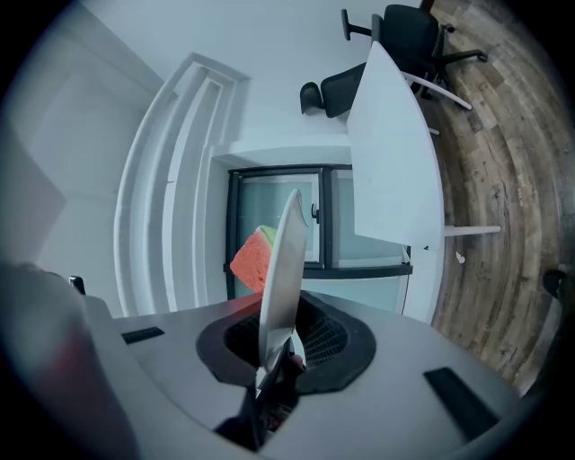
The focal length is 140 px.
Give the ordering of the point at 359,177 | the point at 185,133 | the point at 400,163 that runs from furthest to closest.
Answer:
the point at 185,133 → the point at 359,177 → the point at 400,163

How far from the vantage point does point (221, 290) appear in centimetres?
111.5

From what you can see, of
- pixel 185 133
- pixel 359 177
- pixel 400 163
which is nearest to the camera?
pixel 400 163

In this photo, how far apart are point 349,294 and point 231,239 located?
1167 millimetres

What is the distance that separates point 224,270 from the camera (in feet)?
3.811

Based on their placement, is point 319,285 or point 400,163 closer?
point 400,163

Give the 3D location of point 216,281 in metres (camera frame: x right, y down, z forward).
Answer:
(-0.625, 0.469, 1.045)

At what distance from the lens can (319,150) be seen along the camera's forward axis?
881mm

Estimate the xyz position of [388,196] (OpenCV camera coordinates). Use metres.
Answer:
(0.375, -0.117, 0.436)

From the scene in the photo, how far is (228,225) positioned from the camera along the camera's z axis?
118.3cm

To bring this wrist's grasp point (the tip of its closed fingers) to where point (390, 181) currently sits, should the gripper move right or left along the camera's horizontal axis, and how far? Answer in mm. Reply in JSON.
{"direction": "right", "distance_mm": 381}

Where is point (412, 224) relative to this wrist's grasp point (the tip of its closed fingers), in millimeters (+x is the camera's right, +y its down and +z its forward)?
(364, -62, 204)

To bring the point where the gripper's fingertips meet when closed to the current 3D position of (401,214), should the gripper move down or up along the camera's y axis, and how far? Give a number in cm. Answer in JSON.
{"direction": "up", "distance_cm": 9.6}

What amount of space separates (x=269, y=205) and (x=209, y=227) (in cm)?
54.5

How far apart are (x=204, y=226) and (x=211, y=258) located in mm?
267

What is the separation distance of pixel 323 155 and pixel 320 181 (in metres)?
0.226

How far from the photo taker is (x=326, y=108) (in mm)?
792

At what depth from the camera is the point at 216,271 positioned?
1.067 meters

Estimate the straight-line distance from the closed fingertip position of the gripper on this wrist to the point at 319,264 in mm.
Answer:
1051

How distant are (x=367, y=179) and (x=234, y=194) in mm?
1058

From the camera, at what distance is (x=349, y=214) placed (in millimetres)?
1124

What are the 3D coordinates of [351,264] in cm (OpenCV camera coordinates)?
(55.4, 32.6, 110.6)

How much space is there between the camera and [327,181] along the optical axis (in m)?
1.095

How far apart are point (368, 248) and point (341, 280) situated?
0.373 m

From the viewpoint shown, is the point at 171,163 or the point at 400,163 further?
the point at 171,163

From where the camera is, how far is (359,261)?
1.096 metres
